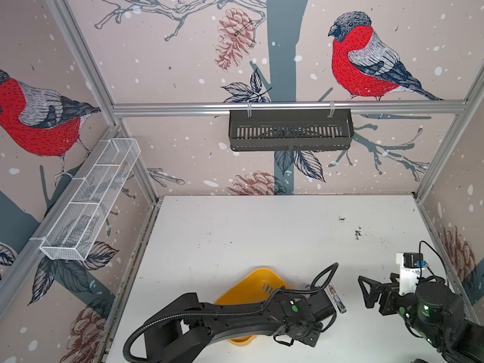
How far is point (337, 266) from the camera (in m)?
0.69
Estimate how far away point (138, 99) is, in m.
0.93
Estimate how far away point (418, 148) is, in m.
1.08
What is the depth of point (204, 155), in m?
1.12
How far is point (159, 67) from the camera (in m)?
0.86
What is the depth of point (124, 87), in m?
0.92
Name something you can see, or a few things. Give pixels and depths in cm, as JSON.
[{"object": "white wire mesh shelf", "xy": [73, 231], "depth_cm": 72.2}]
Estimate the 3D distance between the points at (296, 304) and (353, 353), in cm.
35.3
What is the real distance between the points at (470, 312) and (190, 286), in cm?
96.7
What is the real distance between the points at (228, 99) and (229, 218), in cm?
45.6
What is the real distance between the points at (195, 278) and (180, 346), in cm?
56.7
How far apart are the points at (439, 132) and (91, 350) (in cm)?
140.0
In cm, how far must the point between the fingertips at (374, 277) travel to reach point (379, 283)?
10.4
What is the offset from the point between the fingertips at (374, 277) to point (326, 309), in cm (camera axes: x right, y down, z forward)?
-13.2, 6.3, -6.1
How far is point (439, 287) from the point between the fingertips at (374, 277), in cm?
20.4
